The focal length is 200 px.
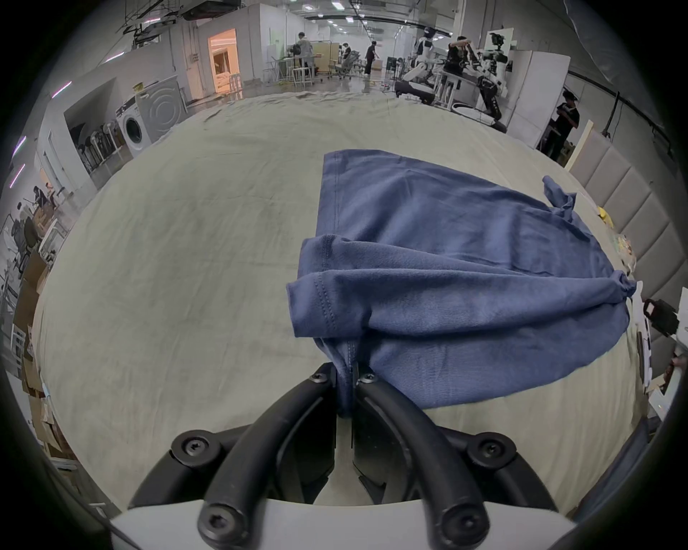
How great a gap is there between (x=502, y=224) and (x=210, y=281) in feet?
0.986

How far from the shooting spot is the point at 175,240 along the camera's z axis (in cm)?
16.5

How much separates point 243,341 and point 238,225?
4.46 inches

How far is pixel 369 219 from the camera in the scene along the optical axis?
170 mm

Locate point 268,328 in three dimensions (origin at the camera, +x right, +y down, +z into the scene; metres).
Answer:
(-0.051, 0.036, 0.128)

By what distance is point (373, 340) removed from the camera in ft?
0.400

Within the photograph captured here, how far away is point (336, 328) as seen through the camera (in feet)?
0.366

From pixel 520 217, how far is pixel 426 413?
266mm

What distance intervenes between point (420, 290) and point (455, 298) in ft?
0.087

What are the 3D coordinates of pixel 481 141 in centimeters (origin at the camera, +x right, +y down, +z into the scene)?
(36.6, -35.7, 38.5)

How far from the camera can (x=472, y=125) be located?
488 millimetres

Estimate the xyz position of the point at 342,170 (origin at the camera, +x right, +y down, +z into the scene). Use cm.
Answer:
(-0.3, -12.6, 22.3)

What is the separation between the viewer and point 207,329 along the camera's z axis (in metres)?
0.124

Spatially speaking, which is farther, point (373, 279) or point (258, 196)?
point (258, 196)

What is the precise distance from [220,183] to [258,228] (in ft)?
0.386

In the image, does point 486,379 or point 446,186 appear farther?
point 446,186

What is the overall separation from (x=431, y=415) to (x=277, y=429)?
97 mm

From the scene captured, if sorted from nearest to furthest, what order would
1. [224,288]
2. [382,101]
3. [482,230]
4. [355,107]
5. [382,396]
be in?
1. [382,396]
2. [224,288]
3. [482,230]
4. [355,107]
5. [382,101]

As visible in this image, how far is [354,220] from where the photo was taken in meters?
0.172

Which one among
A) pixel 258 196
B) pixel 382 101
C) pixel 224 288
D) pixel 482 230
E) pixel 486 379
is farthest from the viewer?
pixel 382 101

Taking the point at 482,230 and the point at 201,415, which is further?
the point at 482,230

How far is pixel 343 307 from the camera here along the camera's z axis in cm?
11.5

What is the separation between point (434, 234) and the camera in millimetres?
167
